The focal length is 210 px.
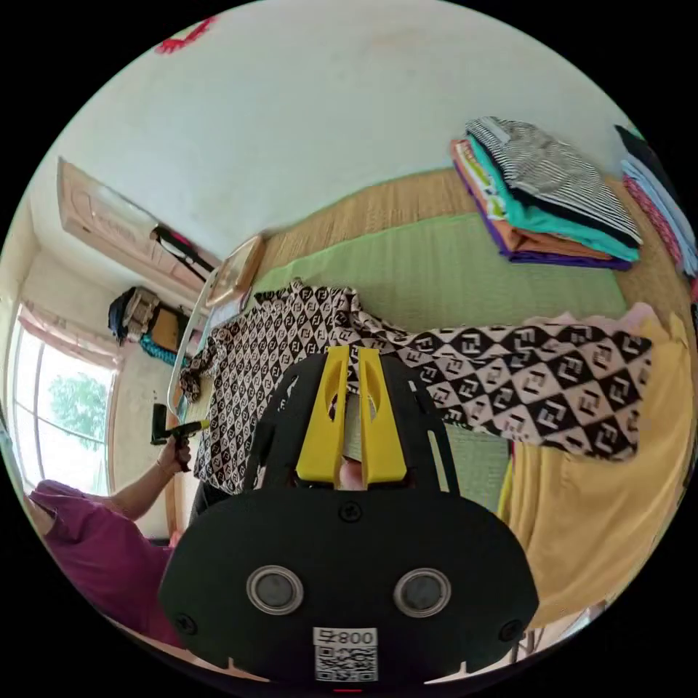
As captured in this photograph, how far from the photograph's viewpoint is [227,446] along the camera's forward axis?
23.71 inches

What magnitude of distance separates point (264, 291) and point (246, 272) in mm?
201

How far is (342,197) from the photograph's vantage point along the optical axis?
0.74 m

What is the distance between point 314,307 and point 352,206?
472 mm

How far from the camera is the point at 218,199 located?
0.72 m

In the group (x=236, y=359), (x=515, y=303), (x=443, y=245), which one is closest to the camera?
(x=515, y=303)

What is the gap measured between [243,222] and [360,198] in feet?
2.20

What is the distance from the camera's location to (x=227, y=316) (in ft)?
2.97

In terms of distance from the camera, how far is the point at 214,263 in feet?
3.98

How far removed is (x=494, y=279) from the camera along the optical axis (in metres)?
0.36

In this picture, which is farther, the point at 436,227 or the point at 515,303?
the point at 436,227

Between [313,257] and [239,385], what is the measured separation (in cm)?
53.2

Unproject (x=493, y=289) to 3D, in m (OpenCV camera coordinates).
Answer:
(0.290, -0.141, 0.359)

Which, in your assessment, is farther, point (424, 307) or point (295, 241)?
point (295, 241)

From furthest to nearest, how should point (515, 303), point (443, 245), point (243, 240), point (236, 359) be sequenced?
point (243, 240), point (236, 359), point (443, 245), point (515, 303)

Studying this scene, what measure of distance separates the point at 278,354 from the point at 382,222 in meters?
0.53

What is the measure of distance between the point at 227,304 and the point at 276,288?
0.41 metres

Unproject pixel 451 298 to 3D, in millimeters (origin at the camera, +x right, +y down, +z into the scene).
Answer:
(206, -124, 401)

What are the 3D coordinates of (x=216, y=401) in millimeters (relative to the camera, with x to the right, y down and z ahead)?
(-548, 178, 706)

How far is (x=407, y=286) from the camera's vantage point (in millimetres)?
465

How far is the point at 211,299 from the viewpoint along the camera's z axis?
3.342ft

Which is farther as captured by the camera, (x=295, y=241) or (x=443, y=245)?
(x=295, y=241)

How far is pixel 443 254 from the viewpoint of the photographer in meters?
0.44
